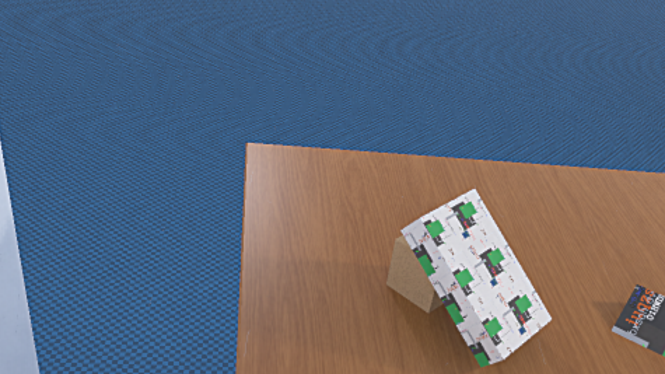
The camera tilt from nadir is 58 degrees.
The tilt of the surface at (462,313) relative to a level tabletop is 90 degrees.
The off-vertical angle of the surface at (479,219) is 54 degrees.
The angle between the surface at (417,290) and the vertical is 0 degrees.
